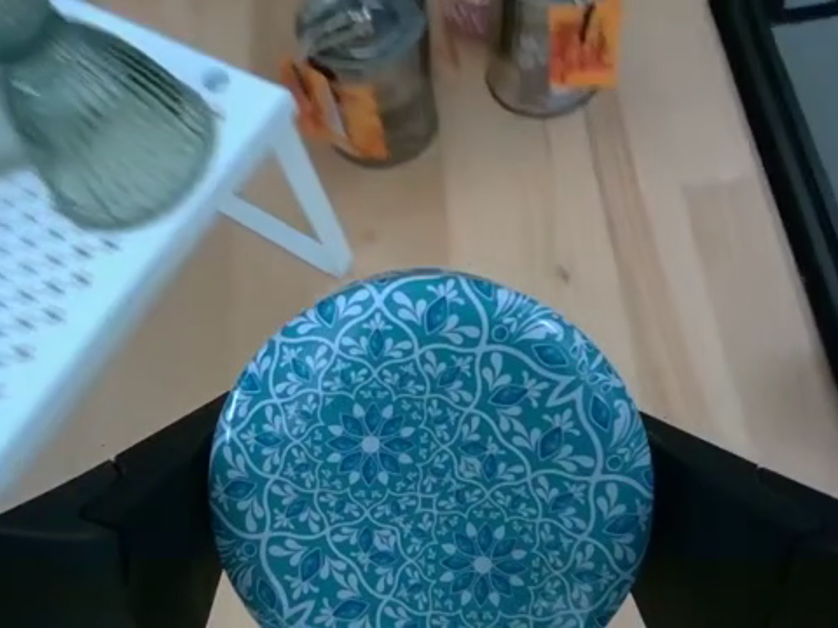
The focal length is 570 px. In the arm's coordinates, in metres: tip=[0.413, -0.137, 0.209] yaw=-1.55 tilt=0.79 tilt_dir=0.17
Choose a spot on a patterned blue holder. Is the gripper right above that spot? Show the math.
Patterned blue holder: at (430, 447)
Going straight down, the gripper lands at: (413, 418)
Offset right in the image ≈ 0.005 m
Offset up in the image ≈ -0.012 m
Image right, in the arm's axes = (cos(yaw), sin(yaw)) = (cos(-1.55), sin(-1.55)) = (0.021, -1.000)
Image up, in the arm's axes = (-sin(yaw), cos(yaw)) = (1.000, 0.021)
Move = offset right · image right + offset up · image up = 0.005 · (0.021, -1.000) + (-0.012) · (1.000, 0.021) = (-0.012, -0.005) m
New position = tip + move = (0.413, -0.137) + (-0.012, -0.005) = (0.401, -0.142) m
Length of the move = √((-0.012)² + (-0.005)²) = 0.013 m
Lined up (within 0.02 m)? 0.013 < 0.02, so yes
